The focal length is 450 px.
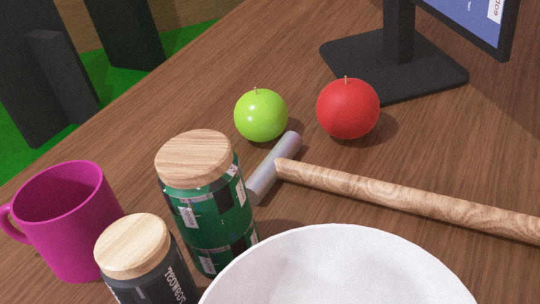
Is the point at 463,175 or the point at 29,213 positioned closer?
the point at 29,213

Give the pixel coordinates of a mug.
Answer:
[70, 229]

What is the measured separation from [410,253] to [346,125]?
22.6 centimetres

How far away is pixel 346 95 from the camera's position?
1.731 ft

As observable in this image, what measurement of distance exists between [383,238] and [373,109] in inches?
8.91

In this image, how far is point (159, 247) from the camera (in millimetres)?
334

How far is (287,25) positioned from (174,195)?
0.60 metres

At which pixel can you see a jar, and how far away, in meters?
[207, 198], 0.366 meters

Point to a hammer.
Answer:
[386,194]

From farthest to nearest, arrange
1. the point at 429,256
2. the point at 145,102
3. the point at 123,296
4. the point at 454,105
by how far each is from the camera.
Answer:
the point at 145,102 → the point at 454,105 → the point at 123,296 → the point at 429,256

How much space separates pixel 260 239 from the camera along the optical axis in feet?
1.53

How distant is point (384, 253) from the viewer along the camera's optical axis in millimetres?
352

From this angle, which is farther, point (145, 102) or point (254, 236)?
point (145, 102)

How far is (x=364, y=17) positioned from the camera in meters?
0.86

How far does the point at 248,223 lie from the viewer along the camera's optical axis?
41.6 cm

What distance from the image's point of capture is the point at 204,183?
36.0cm

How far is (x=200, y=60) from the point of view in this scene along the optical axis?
32.61 inches

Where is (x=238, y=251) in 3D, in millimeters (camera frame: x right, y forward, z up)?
(-29, 417, -93)

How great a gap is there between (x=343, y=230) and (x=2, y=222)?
13.96 inches

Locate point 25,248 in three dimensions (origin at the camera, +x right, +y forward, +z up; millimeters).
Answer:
(-282, 515, -111)
